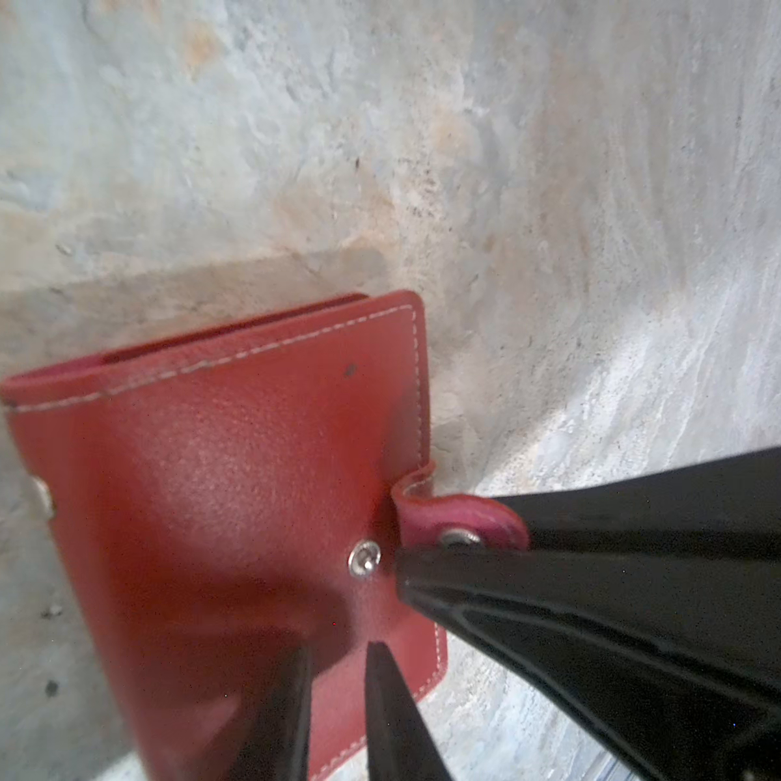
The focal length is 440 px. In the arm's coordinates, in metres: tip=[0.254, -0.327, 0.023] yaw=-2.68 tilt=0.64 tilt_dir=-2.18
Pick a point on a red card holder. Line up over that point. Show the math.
Red card holder: pixel (218, 451)
Where the gripper would land: (306, 635)
Error right in the image ≈ -0.020 m
Error up in the image ≈ 0.046 m
Image right, in the arm's axes = (cos(yaw), sin(yaw)) = (cos(-2.68), sin(-2.68)) = (-0.895, -0.445)
Image up, in the arm's axes = (-sin(yaw), cos(yaw)) = (0.445, -0.895)
Move = error right · image right + error up · image up = -0.020 · (-0.895, -0.445) + 0.046 · (0.445, -0.895) = (0.038, -0.032) m
Goal = tip + move = (0.254, -0.327) + (0.038, -0.032) = (0.292, -0.359) m
Distance to move = √(0.038² + (-0.032)²) = 0.050 m
Lined up already (within 0.02 m)? 0.050 ≥ 0.02, so no
